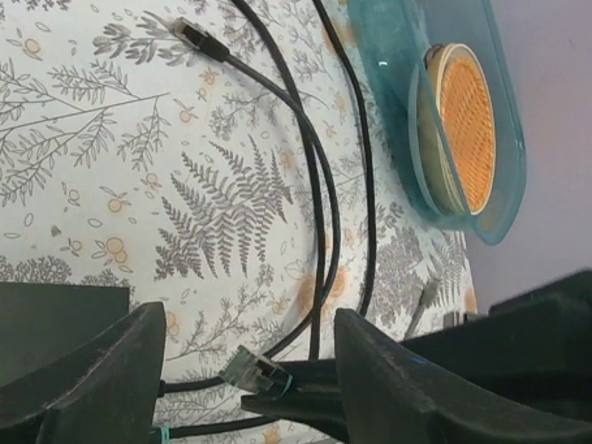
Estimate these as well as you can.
Please tell me the depth of point x=90, y=97 as seen from the camera. Give it in centimetres.
=> 29.6
Please tell me the depth of point x=167, y=201 as seen from the camera. Give it in centimetres.
=> 33.0
Please tell me the depth of point x=488, y=222 as seen from the camera. Give it in centimetres.
=> 63.6
Please tell me the depth of point x=390, y=189 as seen from the camera. Give it in centimetres.
=> 57.5
Please tell me the depth of point x=69, y=263 as seen from the camera. Give it in centimetres.
=> 27.1
Please tell me the depth of point x=7, y=379 as seen from the camera. Give it in centimetres.
=> 21.3
What's the z-distance of point x=449, y=14 from the camera, in centimetres?
=> 69.7
